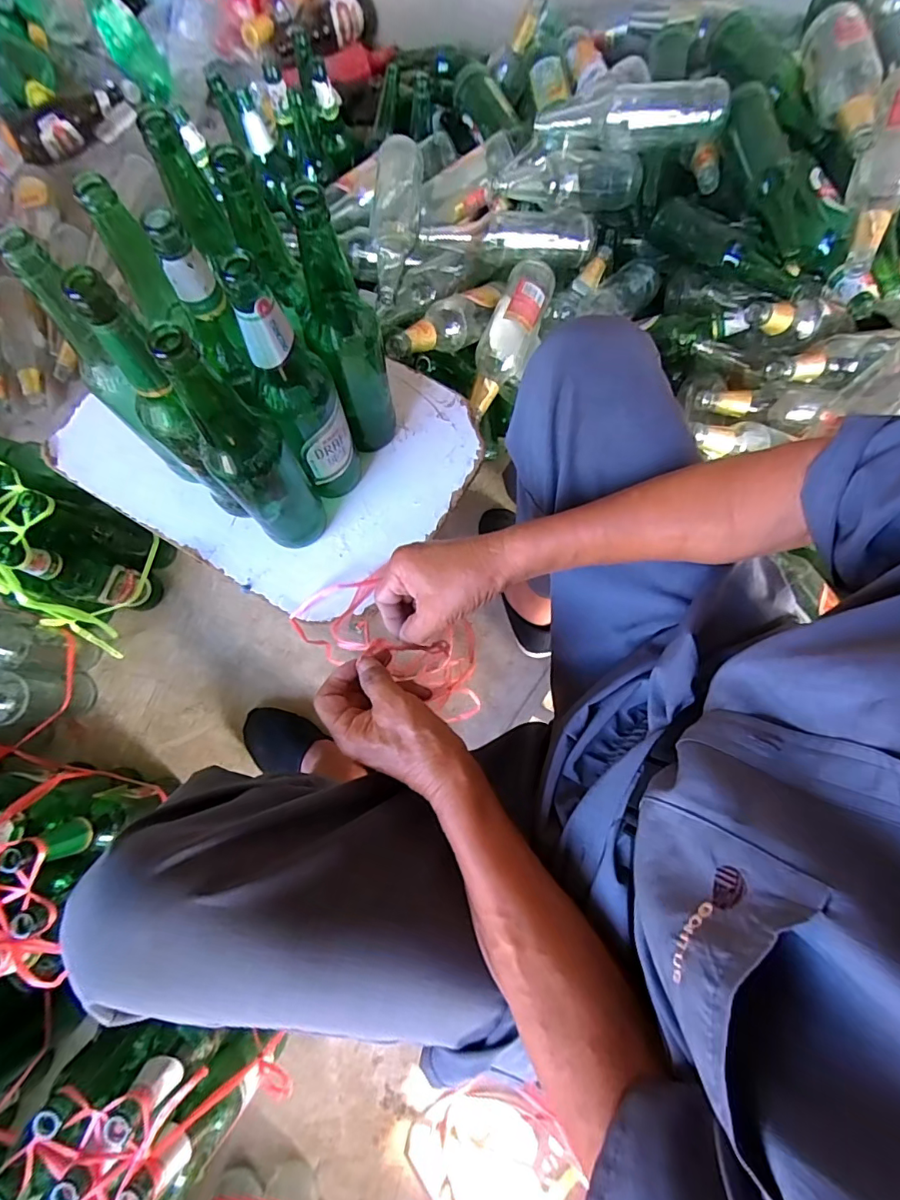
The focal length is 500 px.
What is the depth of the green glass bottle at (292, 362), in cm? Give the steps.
Opposite edges: (225, 261), (355, 487)
True span ≈ 23.1 cm
Span in the image = √((355 - 225)² + (487 - 261)²) = 261 px
Distance = focal length × true span / span in the image = 500 × 23.1 / 261 = 44.3 cm
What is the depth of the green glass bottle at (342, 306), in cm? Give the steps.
Opposite edges: (292, 192), (393, 439)
True span ≈ 24.4 cm
Span in the image = √((393 - 292)² + (439 - 192)²) = 267 px
Distance = focal length × true span / span in the image = 500 × 24.4 / 267 = 45.7 cm
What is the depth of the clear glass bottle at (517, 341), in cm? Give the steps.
Opposite edges: (545, 262), (473, 417)
True span ≈ 25.2 cm
Span in the image = √((545 - 473)² + (417 - 262)²) = 171 px
Distance = focal length × true span / span in the image = 500 × 25.2 / 171 = 73.7 cm
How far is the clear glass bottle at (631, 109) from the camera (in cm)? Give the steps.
Opposite edges: (533, 124), (729, 110)
True span ≈ 27.7 cm
Span in the image = √((729 - 533)² + (124 - 110)²) = 196 px
Distance = focal length × true span / span in the image = 500 × 27.7 / 196 = 70.7 cm
